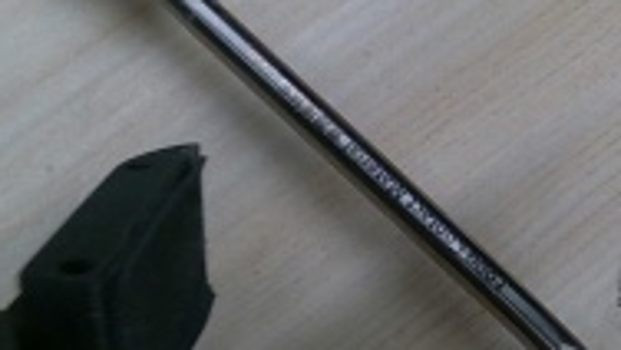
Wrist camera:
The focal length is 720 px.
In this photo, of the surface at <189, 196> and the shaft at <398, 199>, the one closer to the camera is the surface at <189, 196>.
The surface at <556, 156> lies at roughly 13.2 centimetres from the camera.
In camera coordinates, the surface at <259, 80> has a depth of 12.3 centimetres.
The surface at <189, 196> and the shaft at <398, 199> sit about 3.9 centimetres from each other.
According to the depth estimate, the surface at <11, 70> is 13.2 centimetres from the camera.
